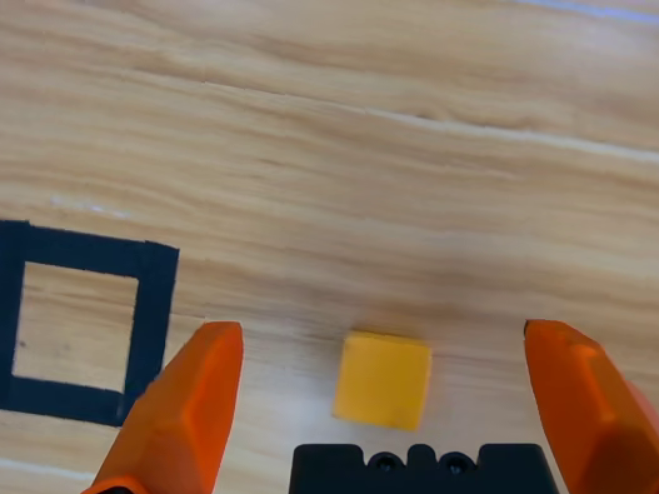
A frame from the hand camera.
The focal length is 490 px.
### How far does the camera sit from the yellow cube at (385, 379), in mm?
244 millimeters.

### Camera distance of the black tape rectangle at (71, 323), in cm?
26.2 centimeters.

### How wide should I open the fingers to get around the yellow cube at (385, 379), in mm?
45 millimeters.

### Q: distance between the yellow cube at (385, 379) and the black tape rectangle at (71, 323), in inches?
6.7 inches.

